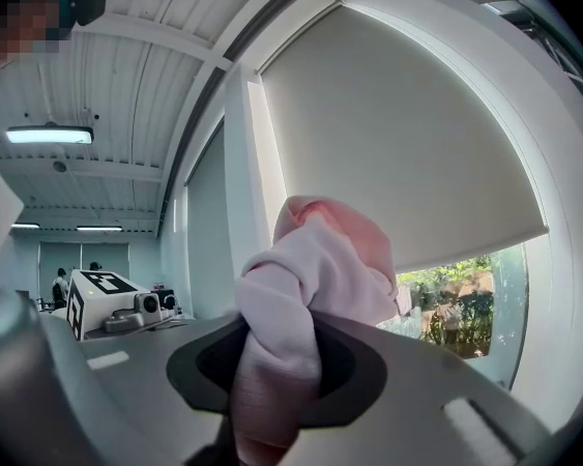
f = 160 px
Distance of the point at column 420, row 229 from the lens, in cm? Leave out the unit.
33.9
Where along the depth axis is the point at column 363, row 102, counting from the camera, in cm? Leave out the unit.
41.7
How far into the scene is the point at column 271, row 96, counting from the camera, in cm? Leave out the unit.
73.5
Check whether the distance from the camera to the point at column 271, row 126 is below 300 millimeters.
no
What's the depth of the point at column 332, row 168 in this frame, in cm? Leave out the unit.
50.7
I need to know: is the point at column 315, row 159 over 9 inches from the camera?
yes
